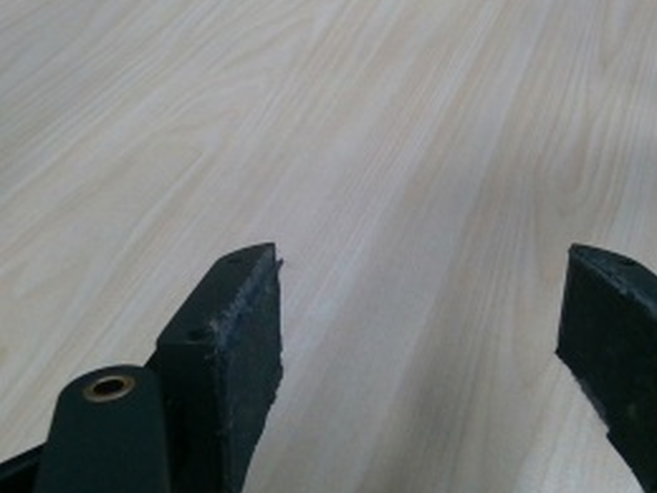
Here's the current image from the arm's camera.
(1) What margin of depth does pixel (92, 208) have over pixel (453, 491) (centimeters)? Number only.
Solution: 8.5
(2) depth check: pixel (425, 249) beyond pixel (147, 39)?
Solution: No
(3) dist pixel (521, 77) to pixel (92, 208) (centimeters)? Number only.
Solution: 21.9
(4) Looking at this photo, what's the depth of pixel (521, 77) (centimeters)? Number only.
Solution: 28.4
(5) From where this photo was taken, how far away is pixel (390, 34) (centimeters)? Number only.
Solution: 31.7
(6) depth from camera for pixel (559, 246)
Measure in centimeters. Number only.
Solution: 21.0
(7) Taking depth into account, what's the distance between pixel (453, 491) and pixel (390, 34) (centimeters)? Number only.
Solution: 25.3
